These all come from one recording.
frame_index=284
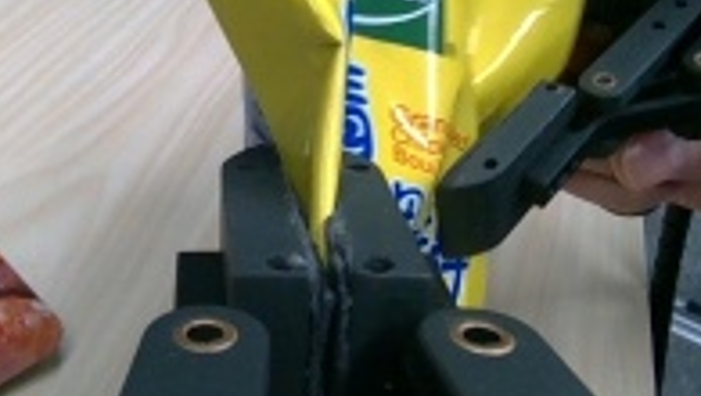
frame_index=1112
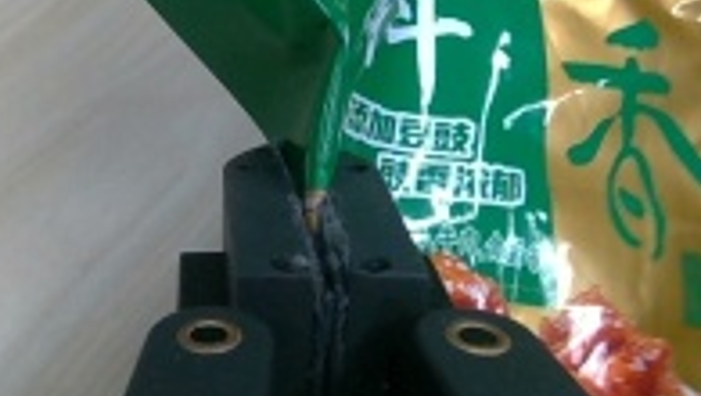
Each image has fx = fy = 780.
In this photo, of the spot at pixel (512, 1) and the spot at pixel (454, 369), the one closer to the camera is the spot at pixel (454, 369).
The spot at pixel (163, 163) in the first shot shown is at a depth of 33.1 centimetres.
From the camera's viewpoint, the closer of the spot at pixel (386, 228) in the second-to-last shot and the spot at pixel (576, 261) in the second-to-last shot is the spot at pixel (386, 228) in the second-to-last shot.
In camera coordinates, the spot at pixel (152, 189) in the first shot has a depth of 31.7 centimetres.
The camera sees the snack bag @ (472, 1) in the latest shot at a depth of 12.9 centimetres.
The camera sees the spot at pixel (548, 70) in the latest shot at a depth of 13.4 centimetres.
